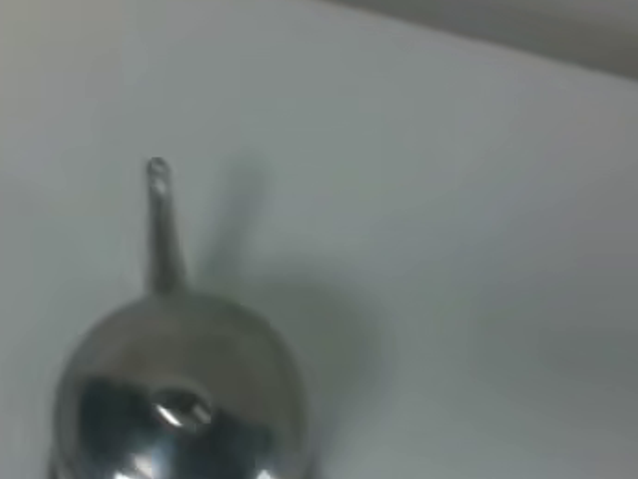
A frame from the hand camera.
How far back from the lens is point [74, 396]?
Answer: Roughly 32.4 cm.
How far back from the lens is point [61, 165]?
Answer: Roughly 45.3 cm.
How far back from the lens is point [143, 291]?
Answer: Roughly 43.6 cm.
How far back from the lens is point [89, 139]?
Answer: Roughly 46.0 cm.
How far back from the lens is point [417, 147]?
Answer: Roughly 47.5 cm.
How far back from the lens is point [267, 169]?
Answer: Roughly 46.4 cm.
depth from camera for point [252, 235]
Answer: Roughly 45.1 cm.
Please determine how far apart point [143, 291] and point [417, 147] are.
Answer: Roughly 13.1 cm.
